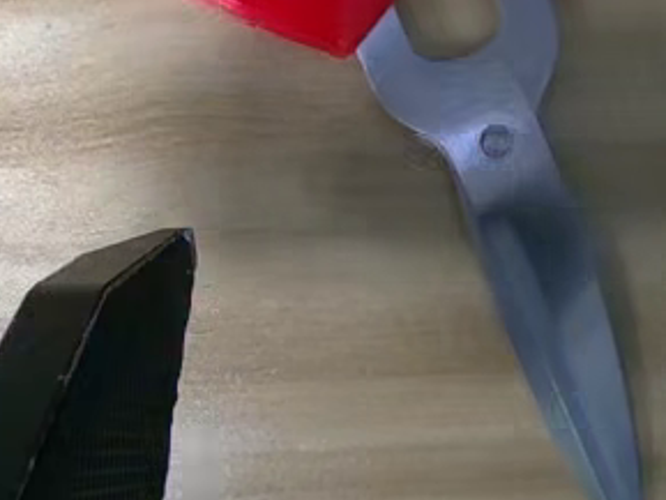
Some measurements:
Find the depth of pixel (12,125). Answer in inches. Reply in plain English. About 4.8 inches from the camera.
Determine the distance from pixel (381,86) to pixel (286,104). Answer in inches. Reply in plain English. It comes to 0.5 inches.
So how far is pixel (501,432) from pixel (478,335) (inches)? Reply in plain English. Looks like 0.6 inches.
